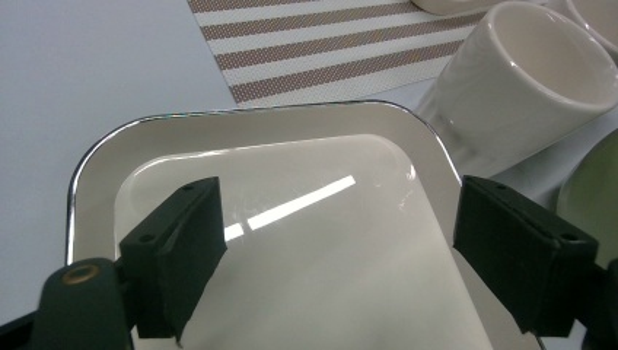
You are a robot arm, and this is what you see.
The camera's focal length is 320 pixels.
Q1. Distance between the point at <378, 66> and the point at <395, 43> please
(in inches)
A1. I get 1.2 inches.

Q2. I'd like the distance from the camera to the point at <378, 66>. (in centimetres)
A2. Around 20.0 centimetres.

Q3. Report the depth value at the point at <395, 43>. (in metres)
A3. I'd say 0.215 metres.

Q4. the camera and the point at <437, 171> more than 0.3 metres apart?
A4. no

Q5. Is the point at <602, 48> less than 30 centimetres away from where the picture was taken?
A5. yes

